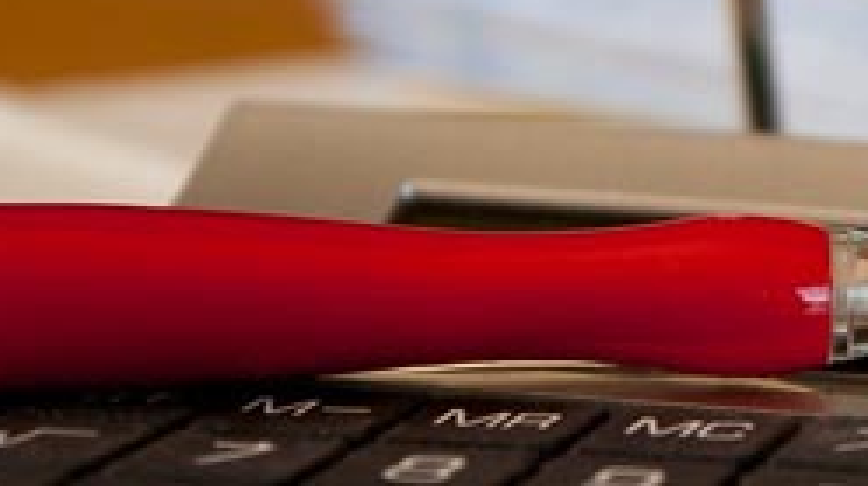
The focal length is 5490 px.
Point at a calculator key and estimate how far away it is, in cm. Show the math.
Location: (306, 414)
Edges: (194, 421), (414, 407)
Span in the image = sqrt((414 - 194)^2 + (421 - 407)^2) = 220 px
True span: about 1.2 cm
Depth = focal length * true span / span in the image = 5490 * 1.2 / 220 = 29.9 cm
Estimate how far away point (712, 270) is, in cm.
29.9
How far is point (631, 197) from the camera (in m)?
0.336
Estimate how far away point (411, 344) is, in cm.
30.0
